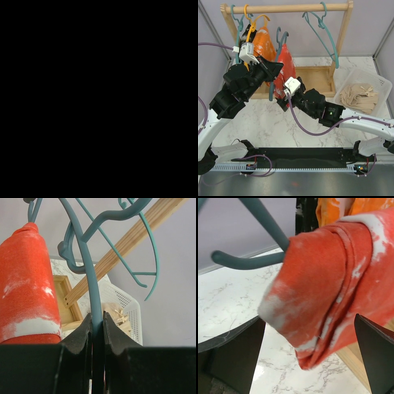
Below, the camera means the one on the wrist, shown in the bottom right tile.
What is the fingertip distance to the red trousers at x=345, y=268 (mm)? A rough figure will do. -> That's about 60 mm.
